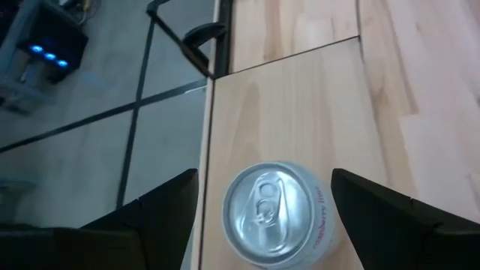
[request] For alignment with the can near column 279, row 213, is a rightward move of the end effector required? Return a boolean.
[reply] True
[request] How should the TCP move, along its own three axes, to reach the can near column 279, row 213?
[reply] 0.4 inches to the right, 1.1 inches down, 0.5 inches forward
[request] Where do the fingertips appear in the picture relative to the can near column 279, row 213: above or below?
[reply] Above
